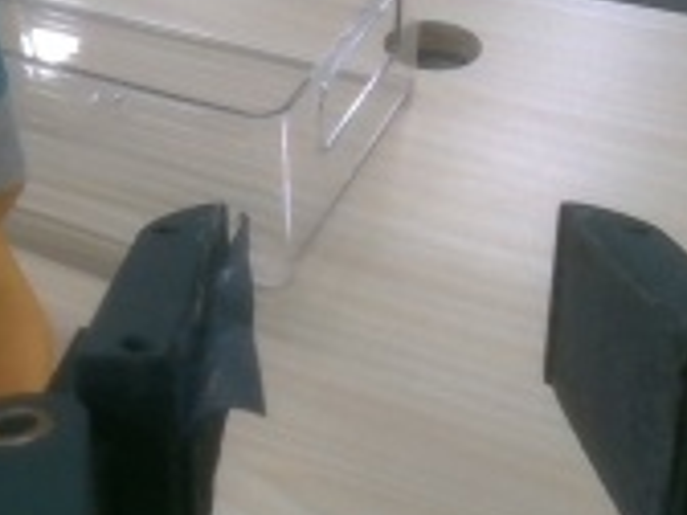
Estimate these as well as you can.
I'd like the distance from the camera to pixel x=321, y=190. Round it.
That's 35 cm.

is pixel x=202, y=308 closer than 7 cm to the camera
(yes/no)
no

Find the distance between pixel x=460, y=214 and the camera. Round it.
It's 37 cm away.

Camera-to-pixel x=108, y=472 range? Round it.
About 7 cm.

